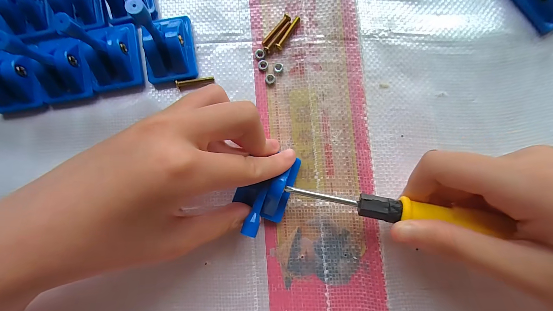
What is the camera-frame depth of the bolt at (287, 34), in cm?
16.8
